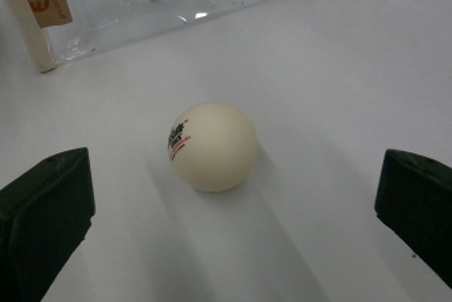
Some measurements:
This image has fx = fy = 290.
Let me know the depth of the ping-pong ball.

I'd estimate 113 millimetres.

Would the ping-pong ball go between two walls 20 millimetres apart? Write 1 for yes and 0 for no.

0

